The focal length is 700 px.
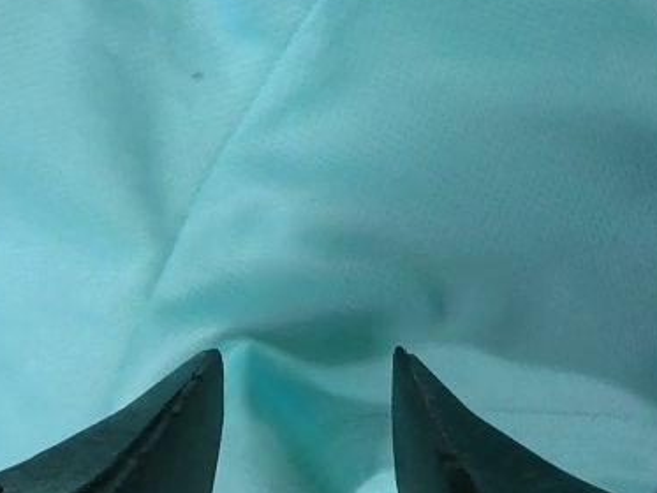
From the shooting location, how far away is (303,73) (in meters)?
0.135

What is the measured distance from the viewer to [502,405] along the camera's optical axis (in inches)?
5.89

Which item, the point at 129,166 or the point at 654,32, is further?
the point at 129,166

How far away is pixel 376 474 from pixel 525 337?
5.7 centimetres

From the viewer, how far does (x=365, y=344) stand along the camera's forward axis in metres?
0.155

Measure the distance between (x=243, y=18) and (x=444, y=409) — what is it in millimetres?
88

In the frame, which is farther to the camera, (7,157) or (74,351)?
(74,351)

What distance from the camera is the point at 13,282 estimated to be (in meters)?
0.194

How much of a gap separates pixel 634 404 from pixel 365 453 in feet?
0.209

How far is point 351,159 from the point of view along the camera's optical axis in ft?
0.455

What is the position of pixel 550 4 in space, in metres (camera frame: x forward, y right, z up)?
(0.121, 0.038, 0.042)

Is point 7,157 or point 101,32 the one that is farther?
point 7,157

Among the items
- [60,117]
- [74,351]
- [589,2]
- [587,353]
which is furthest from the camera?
[74,351]

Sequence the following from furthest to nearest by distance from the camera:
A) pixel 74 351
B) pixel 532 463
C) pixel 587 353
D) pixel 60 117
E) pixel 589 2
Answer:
pixel 74 351 → pixel 60 117 → pixel 587 353 → pixel 589 2 → pixel 532 463

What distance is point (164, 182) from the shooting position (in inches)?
6.58

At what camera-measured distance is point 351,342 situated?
155 mm

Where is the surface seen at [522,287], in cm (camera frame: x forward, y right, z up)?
(13.7, 3.8, -0.8)

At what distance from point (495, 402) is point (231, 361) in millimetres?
62

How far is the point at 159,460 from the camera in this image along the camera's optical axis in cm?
9.5

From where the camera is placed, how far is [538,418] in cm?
14.9

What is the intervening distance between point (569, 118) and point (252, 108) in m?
0.062

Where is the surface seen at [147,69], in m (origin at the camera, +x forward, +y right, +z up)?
(0.157, -0.041, 0.040)

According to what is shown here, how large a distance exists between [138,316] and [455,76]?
0.107 metres
